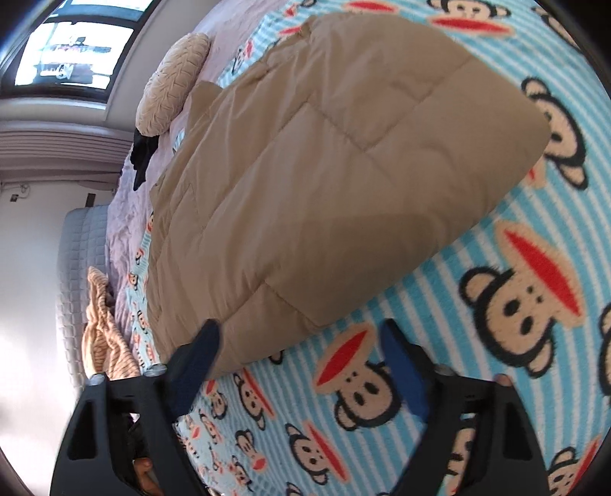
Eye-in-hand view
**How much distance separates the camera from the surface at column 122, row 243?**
94.0 centimeters

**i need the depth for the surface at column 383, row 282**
11.6 centimeters

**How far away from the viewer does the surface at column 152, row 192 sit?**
33.0 centimeters

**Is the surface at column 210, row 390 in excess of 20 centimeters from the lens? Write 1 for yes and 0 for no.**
1

